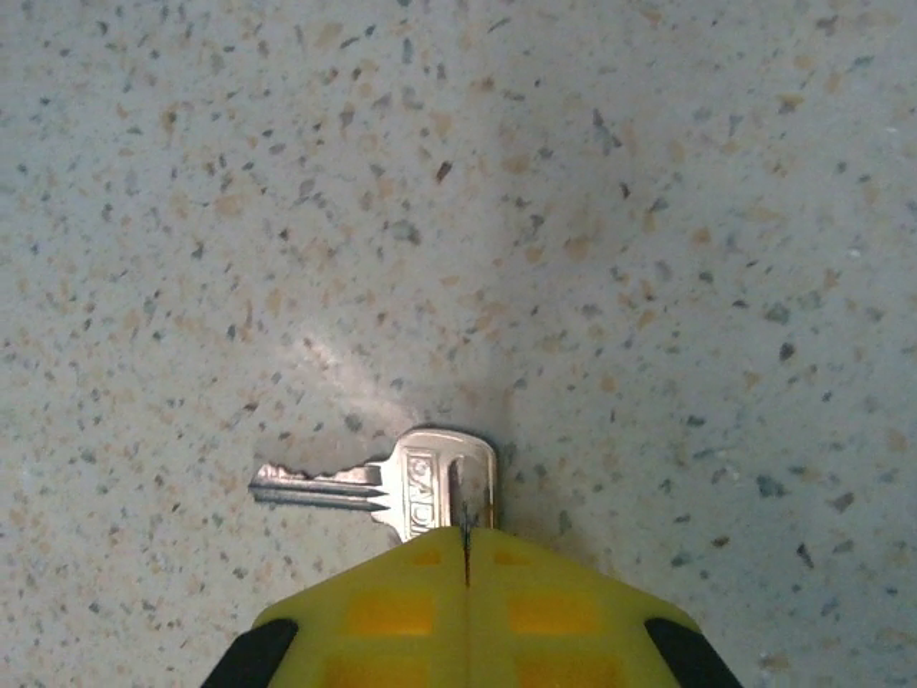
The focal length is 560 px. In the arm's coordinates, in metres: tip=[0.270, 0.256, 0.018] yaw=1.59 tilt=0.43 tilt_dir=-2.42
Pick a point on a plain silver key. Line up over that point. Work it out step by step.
Plain silver key: pixel (430, 482)
Going straight down, the gripper lands at: (482, 535)
Offset right in the picture ≈ -0.010 m
Offset up in the picture ≈ 0.009 m
Picture right, in the arm's axes = (cos(yaw), sin(yaw)) = (cos(1.59), sin(1.59)) = (-0.019, 1.000)
Picture up, in the arm's axes = (-sin(yaw), cos(yaw)) = (-1.000, -0.019)
Move = offset right × picture right + offset up × picture up = -0.010 × (-0.019, 1.000) + 0.009 × (-1.000, -0.019) = (-0.009, -0.010) m
Goal = tip + move = (0.270, 0.256) + (-0.009, -0.010) = (0.261, 0.246) m
Distance to move = √((-0.009)² + (-0.010)²) = 0.013 m
Lined up before moving (within 0.02 m)? 0.013 < 0.02, so yes
